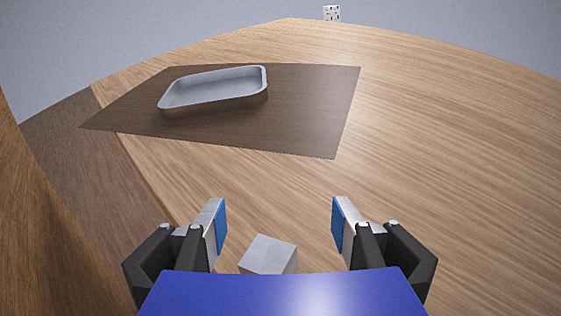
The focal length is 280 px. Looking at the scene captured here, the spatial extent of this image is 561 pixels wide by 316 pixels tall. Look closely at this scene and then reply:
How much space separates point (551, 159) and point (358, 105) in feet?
1.084

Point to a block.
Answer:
[269,257]

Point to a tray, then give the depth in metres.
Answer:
(214, 89), 0.547 metres

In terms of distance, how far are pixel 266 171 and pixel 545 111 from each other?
0.566 m

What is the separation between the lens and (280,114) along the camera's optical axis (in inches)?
17.18

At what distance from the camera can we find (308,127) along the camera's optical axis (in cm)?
39.6

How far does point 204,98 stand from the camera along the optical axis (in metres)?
0.515

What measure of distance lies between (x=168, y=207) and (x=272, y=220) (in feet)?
0.390

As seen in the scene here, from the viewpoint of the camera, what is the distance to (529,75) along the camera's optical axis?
0.543 metres

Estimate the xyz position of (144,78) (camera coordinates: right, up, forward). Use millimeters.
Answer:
(-387, 225, 712)

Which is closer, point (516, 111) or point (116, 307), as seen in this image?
point (516, 111)

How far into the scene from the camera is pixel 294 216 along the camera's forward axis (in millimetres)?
267

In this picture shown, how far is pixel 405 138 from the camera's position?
0.353m

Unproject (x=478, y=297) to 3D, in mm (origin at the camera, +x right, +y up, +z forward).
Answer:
(160, -112, 168)

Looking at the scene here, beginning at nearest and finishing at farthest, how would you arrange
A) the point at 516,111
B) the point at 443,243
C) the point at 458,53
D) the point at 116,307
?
the point at 443,243
the point at 516,111
the point at 458,53
the point at 116,307

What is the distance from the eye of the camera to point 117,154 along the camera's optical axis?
1914mm

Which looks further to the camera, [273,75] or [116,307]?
[116,307]

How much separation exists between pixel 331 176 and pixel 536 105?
499 millimetres

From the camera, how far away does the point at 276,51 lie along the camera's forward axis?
0.749 m
